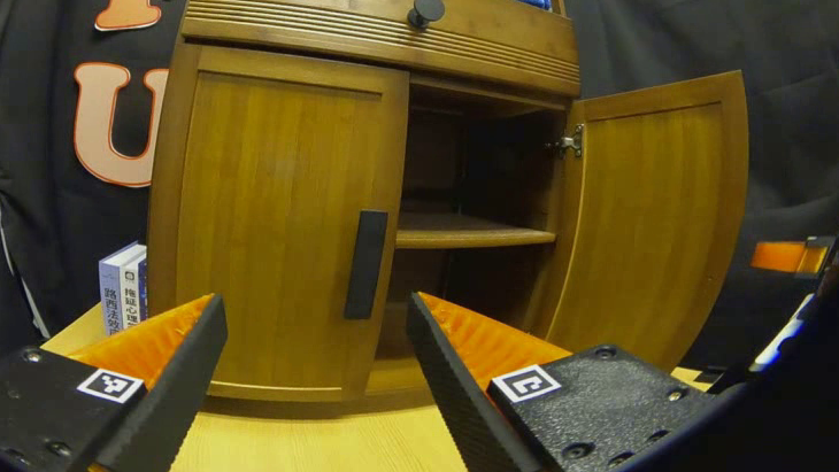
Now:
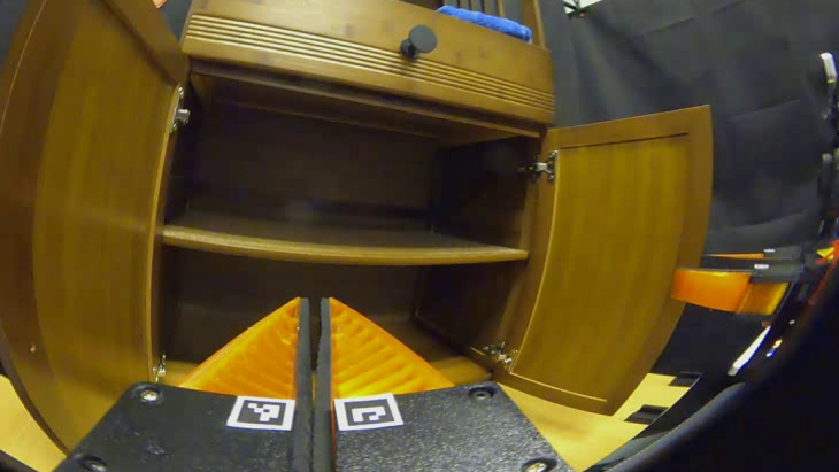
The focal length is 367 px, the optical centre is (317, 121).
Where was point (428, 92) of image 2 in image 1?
[439, 62]
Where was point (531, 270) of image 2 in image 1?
[558, 254]
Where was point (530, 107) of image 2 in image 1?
[552, 77]
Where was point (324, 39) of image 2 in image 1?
[327, 13]
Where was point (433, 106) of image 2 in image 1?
[446, 77]
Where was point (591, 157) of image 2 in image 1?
[619, 130]
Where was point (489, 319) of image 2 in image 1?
[513, 310]
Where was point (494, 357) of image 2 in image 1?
hidden
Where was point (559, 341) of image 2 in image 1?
[586, 332]
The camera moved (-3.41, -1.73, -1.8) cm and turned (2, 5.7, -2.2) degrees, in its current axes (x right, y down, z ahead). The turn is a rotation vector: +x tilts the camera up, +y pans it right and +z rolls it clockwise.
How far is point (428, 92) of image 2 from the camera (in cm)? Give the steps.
In image 1: (439, 62)
Lens distortion: too large to triangulate
Depth ≈ 45.3 cm
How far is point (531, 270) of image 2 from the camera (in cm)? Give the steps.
In image 1: (558, 254)
Lens distortion: too large to triangulate
Depth ≈ 45.0 cm
